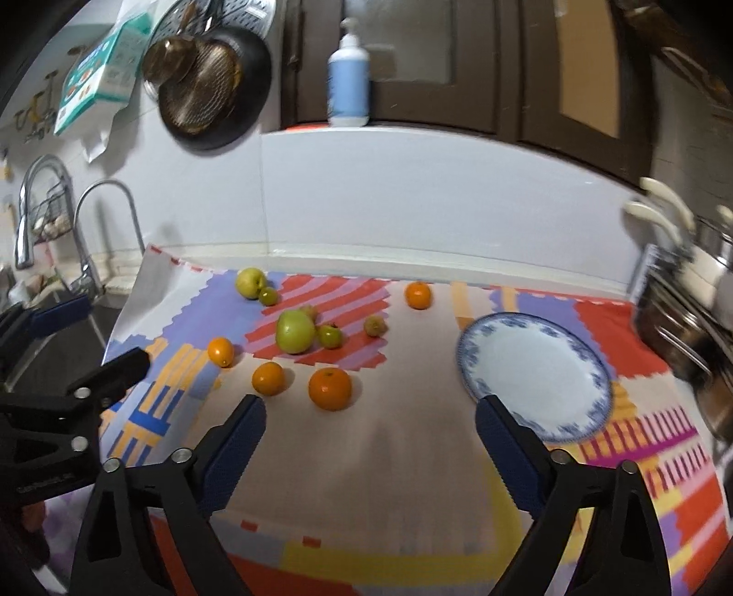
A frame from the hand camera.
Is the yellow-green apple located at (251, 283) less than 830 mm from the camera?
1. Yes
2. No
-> 1
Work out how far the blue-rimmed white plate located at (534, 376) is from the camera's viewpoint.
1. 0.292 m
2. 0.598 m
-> 1
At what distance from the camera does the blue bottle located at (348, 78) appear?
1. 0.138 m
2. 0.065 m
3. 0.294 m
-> 3
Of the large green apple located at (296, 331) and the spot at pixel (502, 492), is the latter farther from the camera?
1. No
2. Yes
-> 1
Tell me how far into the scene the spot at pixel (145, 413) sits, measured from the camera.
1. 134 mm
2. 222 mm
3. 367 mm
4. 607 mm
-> 2
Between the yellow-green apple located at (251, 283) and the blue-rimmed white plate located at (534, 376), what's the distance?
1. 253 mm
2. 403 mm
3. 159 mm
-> 2
